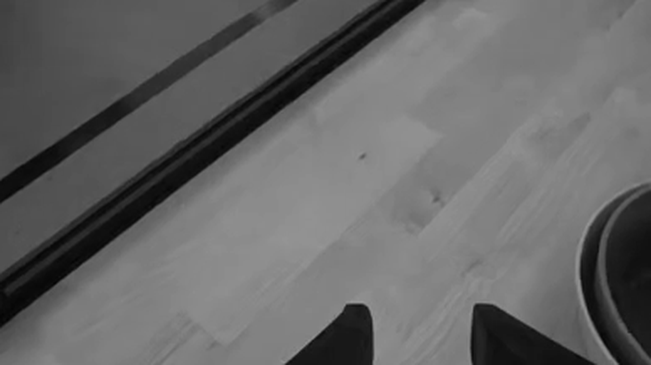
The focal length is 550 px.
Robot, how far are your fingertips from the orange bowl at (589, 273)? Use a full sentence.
Measured from the fingertips, the orange bowl at (589, 273) is 0.227 m away.
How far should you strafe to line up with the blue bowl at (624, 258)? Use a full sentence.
Measured left/right from the fingertips, the blue bowl at (624, 258) sits 0.145 m to the right.
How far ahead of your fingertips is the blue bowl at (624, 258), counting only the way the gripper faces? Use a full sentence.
In the gripper's forward direction, the gap from the tips to the blue bowl at (624, 258) measures 0.219 m.
